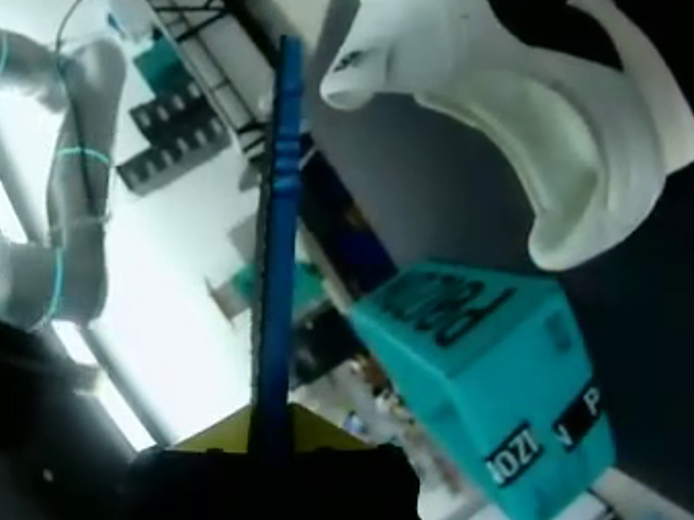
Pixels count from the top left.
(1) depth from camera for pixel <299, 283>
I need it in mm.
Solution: 2871 mm
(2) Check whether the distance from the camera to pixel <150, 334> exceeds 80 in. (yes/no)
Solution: Yes
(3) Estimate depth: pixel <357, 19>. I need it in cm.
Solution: 19.9 cm
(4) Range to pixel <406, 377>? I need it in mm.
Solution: 787 mm
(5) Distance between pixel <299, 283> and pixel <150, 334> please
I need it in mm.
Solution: 1240 mm
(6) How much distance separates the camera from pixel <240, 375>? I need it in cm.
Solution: 317.3 cm
